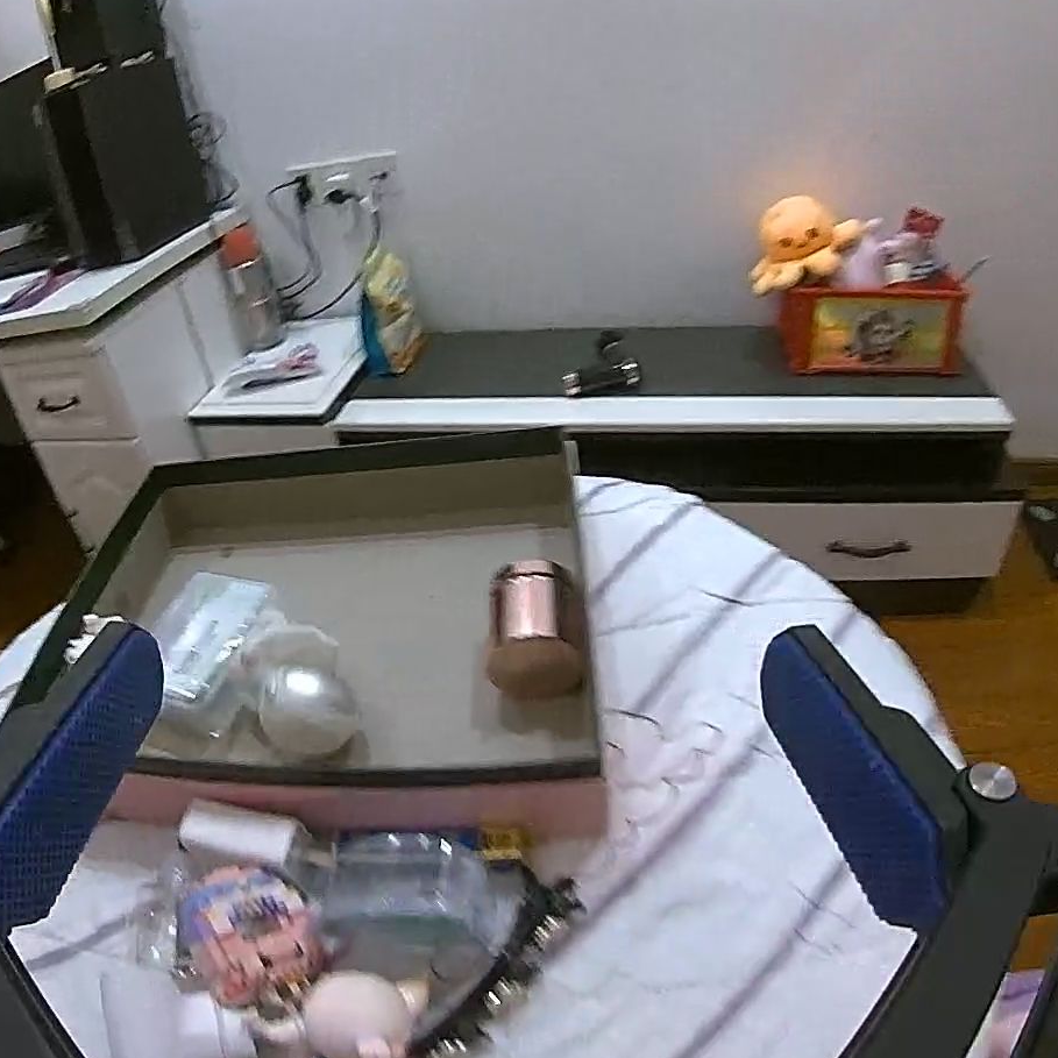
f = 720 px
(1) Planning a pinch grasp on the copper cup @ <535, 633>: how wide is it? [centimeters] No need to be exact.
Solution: ~4 cm.
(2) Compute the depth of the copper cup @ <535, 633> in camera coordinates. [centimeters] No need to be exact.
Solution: ~30 cm.
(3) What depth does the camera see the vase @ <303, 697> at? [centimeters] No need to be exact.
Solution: ~29 cm.
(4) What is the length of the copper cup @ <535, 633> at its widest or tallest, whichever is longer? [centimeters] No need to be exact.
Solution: ~7 cm.
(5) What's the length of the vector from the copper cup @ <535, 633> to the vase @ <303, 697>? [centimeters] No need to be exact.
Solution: ~11 cm.
